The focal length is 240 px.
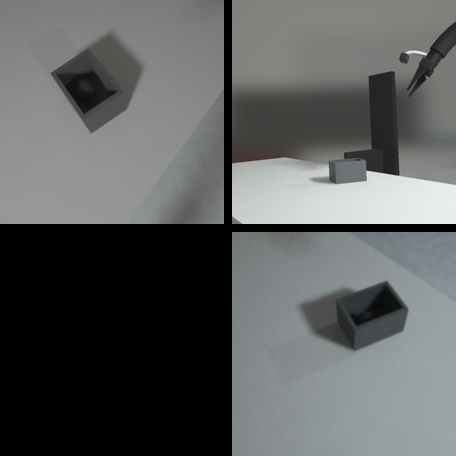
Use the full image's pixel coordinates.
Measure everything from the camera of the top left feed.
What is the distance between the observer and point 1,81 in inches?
18.08

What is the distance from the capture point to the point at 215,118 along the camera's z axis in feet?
3.96

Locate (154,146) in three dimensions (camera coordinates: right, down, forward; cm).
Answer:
(6.7, 5.4, 37.7)

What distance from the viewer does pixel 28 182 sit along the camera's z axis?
0.38 m

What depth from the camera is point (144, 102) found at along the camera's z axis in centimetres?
40.8

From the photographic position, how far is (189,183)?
110.0 centimetres

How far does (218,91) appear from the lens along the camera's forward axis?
0.40 meters

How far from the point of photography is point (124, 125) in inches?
15.59

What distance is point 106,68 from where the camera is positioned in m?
0.44

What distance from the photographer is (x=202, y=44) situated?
17.29 inches
